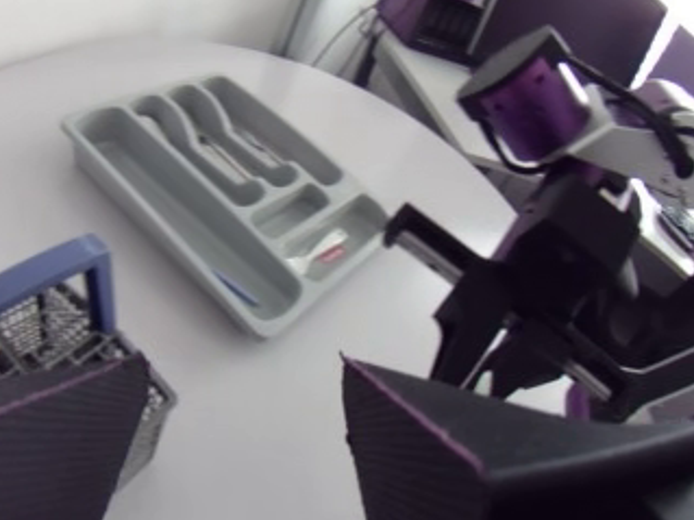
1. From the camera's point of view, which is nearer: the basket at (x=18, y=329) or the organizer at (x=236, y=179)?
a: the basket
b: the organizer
a: the basket
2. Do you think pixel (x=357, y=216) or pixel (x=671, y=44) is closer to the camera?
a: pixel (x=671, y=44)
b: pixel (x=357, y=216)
b: pixel (x=357, y=216)
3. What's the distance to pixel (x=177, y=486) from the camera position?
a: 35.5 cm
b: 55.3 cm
a: 35.5 cm
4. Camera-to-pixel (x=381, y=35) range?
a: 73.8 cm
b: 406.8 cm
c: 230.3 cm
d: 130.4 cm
d: 130.4 cm
